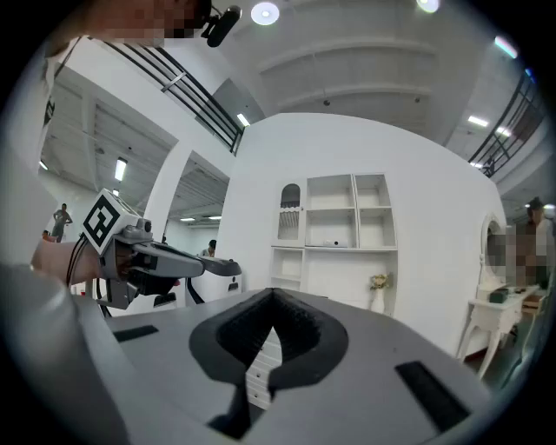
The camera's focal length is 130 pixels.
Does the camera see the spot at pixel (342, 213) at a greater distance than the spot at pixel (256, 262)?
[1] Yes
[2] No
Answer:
2
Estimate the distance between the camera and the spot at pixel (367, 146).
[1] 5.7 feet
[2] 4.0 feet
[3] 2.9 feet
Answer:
2
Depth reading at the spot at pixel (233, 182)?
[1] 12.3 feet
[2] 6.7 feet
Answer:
2
